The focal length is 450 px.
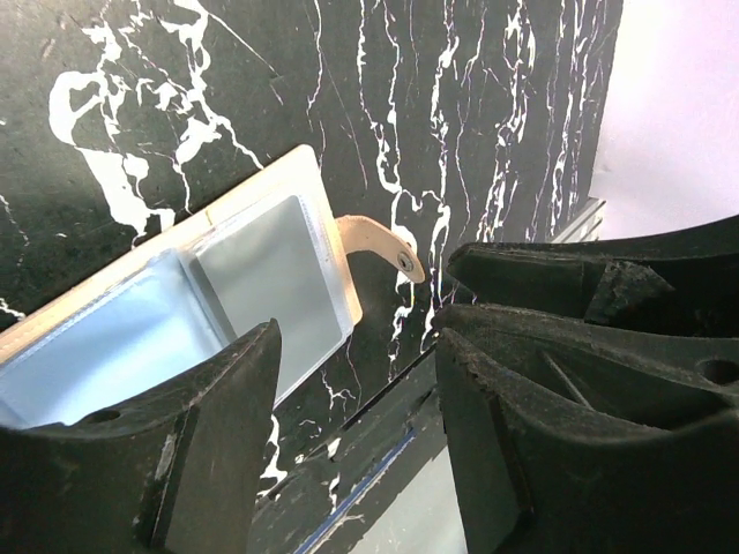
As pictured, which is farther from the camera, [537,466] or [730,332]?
[730,332]

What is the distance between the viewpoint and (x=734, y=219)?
0.156 meters

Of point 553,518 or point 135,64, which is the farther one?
point 135,64

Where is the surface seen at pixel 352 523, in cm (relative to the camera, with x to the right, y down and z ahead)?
(-0.6, 17.7, 32.8)

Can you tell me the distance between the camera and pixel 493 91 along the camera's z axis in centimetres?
30.7

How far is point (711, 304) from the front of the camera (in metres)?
0.157

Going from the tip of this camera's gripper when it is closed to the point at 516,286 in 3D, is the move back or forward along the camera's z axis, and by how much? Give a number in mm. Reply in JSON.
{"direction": "forward", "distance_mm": 27}

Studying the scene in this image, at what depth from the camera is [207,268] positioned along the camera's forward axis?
16.6 cm

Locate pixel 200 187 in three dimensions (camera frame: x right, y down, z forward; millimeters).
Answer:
(-59, -34, 165)

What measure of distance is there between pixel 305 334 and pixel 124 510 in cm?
15.6

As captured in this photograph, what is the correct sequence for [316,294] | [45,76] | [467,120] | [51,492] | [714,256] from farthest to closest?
[467,120], [316,294], [714,256], [45,76], [51,492]

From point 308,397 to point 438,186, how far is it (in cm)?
15.2

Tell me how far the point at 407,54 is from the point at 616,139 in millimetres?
436

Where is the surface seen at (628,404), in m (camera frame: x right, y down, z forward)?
(0.076, 0.035, 0.128)

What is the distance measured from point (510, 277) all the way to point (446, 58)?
0.491 feet

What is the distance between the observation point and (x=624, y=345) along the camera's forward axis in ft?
0.423

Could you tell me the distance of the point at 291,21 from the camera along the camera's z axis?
0.570 ft

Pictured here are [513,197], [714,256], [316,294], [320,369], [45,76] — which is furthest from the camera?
[513,197]

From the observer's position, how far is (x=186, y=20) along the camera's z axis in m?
0.144

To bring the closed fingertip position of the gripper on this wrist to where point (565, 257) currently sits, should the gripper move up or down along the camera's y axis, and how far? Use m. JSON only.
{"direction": "up", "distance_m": 0.027}

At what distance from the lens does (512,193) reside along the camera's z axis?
1.244ft

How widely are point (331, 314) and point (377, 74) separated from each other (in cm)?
11.9

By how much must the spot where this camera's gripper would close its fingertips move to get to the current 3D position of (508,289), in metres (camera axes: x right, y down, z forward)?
(0.060, -0.015, 0.029)

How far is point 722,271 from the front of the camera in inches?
5.85

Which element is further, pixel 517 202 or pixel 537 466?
pixel 517 202

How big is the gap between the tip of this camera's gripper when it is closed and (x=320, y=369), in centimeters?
10.9

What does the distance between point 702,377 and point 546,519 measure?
8.5cm
